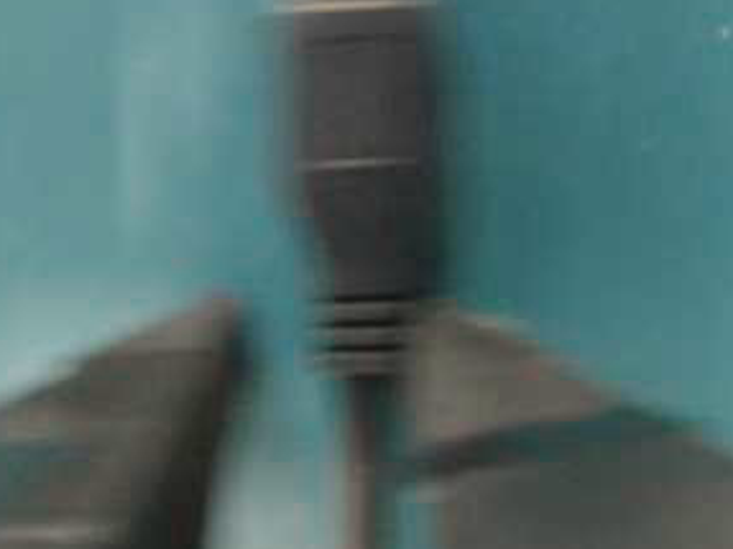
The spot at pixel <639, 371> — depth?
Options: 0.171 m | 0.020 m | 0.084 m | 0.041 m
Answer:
0.171 m
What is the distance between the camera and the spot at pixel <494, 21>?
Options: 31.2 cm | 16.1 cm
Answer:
16.1 cm
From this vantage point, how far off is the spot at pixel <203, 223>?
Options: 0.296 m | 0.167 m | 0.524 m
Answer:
0.167 m
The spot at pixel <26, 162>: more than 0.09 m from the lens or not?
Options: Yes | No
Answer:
Yes
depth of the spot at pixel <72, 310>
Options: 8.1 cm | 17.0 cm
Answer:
17.0 cm
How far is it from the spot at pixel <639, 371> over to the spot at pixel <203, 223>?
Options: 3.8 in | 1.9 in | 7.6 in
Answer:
1.9 in
